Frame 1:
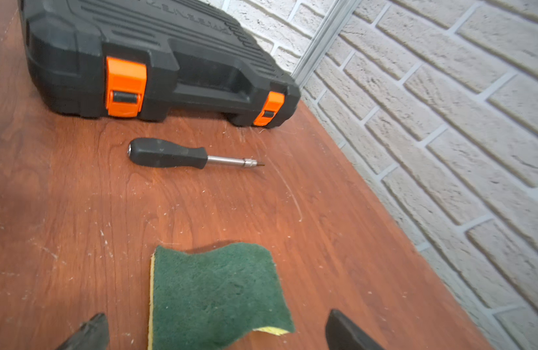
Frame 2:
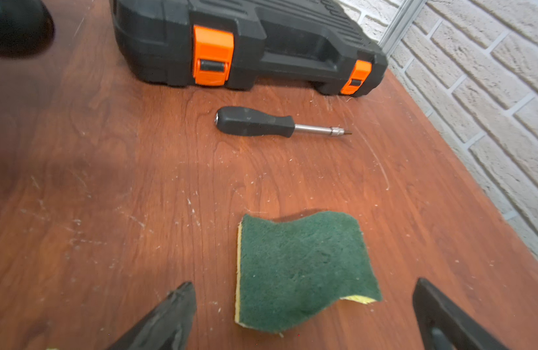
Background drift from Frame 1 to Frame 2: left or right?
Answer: Right.
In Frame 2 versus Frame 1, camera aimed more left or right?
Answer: Left.
